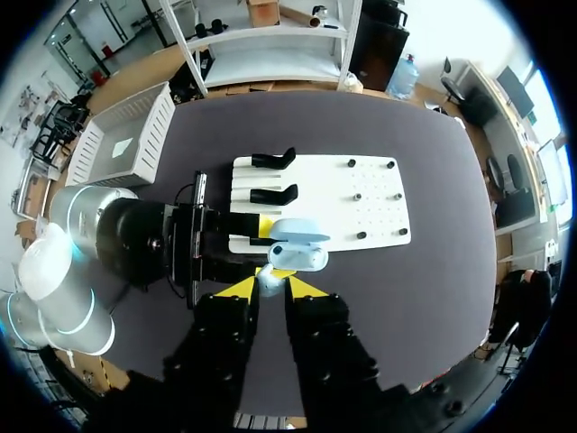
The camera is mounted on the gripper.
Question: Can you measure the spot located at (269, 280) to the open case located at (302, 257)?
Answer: About 48 millimetres

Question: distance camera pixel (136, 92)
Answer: About 1566 millimetres

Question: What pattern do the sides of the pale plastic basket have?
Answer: Rows of narrow slots

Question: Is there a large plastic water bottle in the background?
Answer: Yes, a bluish water bottle stands near the far edge of the table.

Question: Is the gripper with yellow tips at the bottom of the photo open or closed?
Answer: It is partly open, with its yellow tips on either side of a small pale object.

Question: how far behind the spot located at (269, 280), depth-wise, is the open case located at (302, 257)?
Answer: About 41 millimetres

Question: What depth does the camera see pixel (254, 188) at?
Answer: About 273 millimetres

